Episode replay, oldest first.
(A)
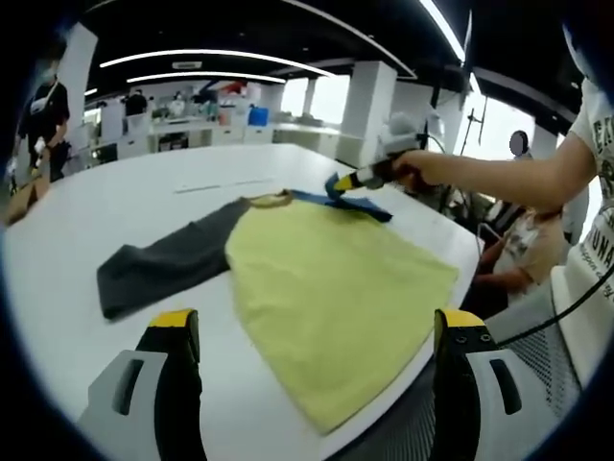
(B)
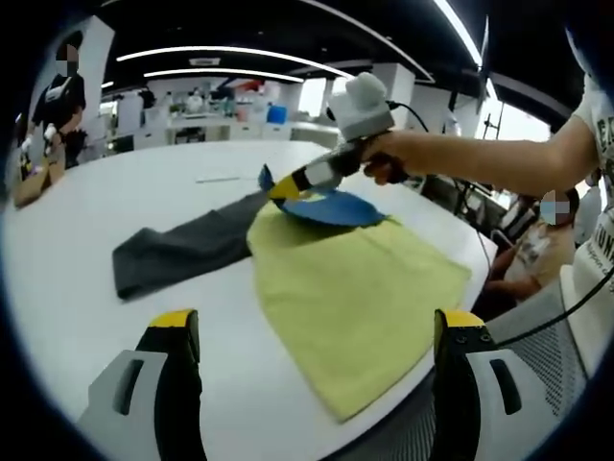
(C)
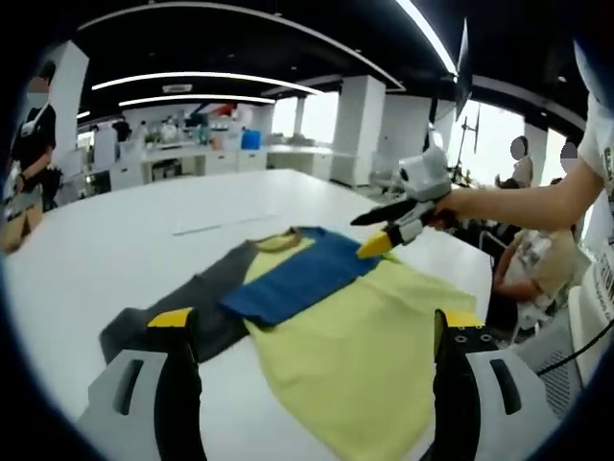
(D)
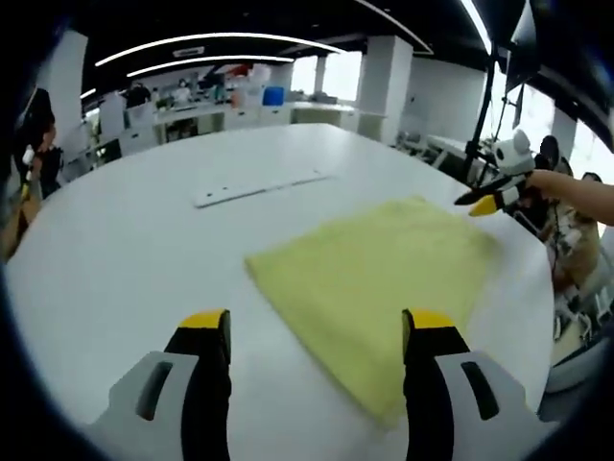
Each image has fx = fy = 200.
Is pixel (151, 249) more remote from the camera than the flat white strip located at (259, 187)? No
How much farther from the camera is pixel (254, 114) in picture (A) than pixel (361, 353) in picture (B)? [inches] 83.9
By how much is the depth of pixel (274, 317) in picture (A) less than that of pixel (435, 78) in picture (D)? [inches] 111.3
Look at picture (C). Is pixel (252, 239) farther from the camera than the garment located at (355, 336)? Yes
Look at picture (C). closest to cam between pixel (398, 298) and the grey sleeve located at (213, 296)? grey sleeve located at (213, 296)
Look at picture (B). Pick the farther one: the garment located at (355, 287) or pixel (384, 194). pixel (384, 194)
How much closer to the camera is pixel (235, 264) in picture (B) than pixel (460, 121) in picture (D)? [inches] 108.6
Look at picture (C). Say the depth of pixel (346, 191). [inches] 35.9
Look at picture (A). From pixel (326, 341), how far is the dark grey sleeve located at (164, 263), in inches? 9.1
